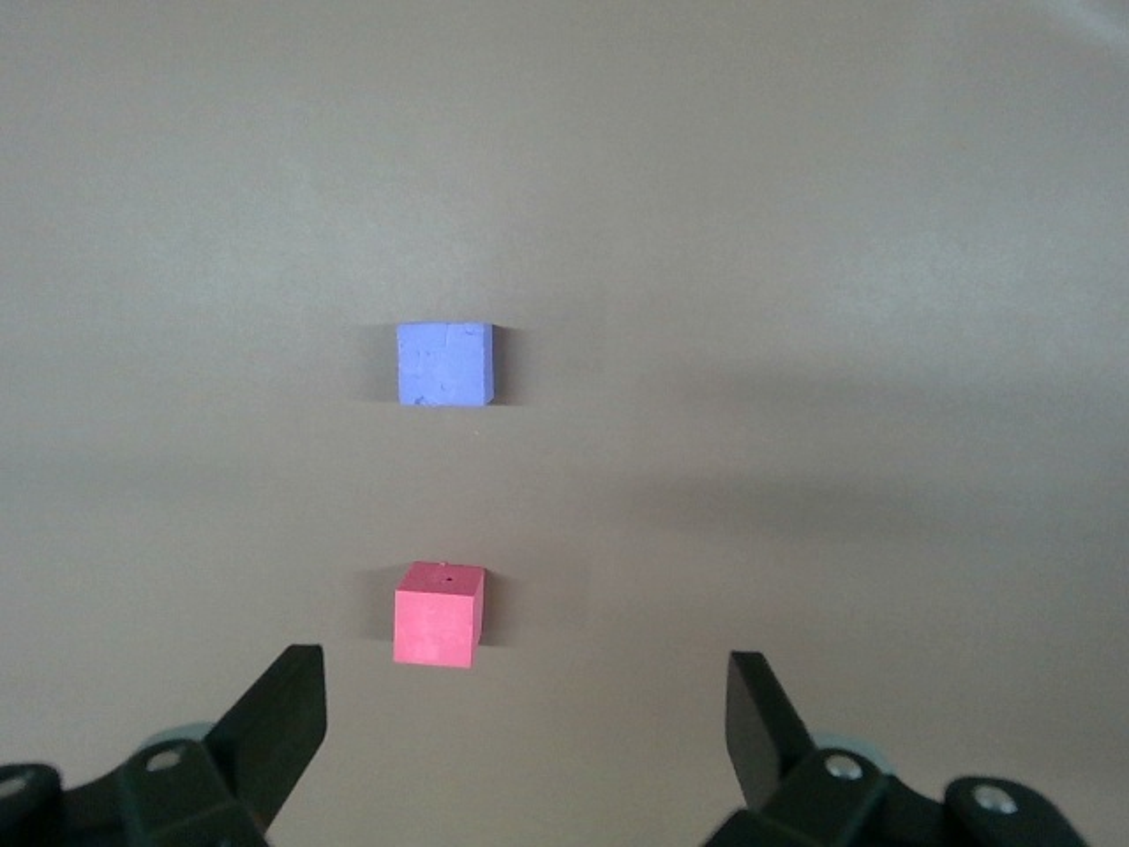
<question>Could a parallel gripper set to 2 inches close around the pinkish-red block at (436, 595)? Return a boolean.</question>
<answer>false</answer>
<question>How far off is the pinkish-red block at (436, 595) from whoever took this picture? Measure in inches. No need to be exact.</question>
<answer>20 inches</answer>
